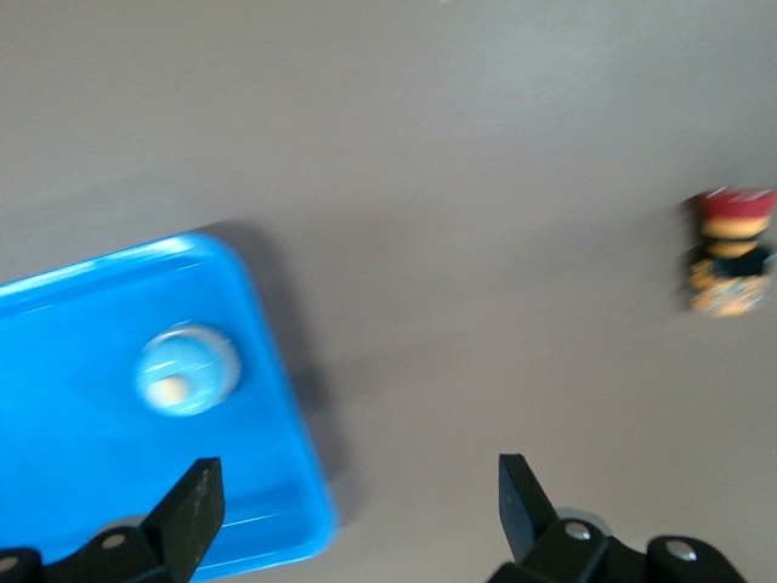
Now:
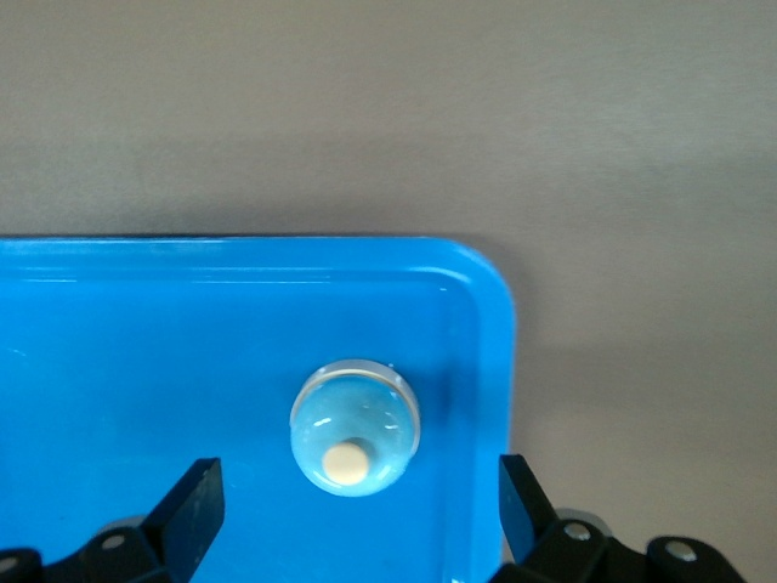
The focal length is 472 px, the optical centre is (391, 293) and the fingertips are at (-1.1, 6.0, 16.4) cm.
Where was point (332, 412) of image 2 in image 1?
[159, 362]
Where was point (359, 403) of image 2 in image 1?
[177, 353]
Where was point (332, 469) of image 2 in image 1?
[164, 396]
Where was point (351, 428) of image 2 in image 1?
[172, 368]
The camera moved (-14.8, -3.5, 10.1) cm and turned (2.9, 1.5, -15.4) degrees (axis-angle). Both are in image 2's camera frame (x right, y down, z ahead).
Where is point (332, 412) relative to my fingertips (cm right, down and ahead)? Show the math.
Same point in image 1: (159, 362)
Lens distortion: small
Without the rotation = (159, 362) rotated by (-2.9, -1.5, 15.4) degrees = (129, 320)
Parallax in x = 129 - 332 = -203 px
Pixels from centre = 129 - 391 = -262 px
Depth = (focal length * move right - pixels from centre * move ahead) / parallax = (472 * (-14.8) - (-262) * 10.1) / (-203) = (-6985.6 - (-2646.2)) / (-203) = -4339.4 / (-203) = 21.4 cm
Right of the camera = (x - centre x) * depth / focal length = (332 - 391) * 21.4 / 472 = -2.7 cm
Down from the camera = (y - centre y) * depth / focal length = (412 - 293) * 21.4 / 472 = 5.4 cm
From the fingertips = (right, down, depth) - fingertips = (-2.7, 5.4, 21.4) - (-1.1, 6.0, 16.4) = (-1.6, -0.6, 5.0) cm
Would the fingertips close on that exact spot? no
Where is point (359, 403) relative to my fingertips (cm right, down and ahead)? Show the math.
Same point in image 1: (177, 353)
Lens distortion: small
Without the rotation = (177, 353) rotated by (-2.9, -1.5, 15.4) degrees = (149, 316)
Parallax in x = 149 - 359 = -210 px
Pixels from centre = 149 - 391 = -242 px
Depth = (focal length * move right - pixels from centre * move ahead) / parallax = (472 * (-14.8) - (-242) * 10.1) / (-210) = (-6985.6 - (-2444.2)) / (-210) = -4541.4 / (-210) = 21.6 cm
Right of the camera = (x - centre x) * depth / focal length = (359 - 391) * 21.6 / 472 = -1.5 cm
Down from the camera = (y - centre y) * depth / focal length = (403 - 293) * 21.6 / 472 = 5.0 cm
From the fingertips = (right, down, depth) - fingertips = (-1.5, 5.0, 21.6) - (-1.1, 6.0, 16.4) = (-0.4, -1.0, 5.2) cm
Would the fingertips close on that exact spot? no
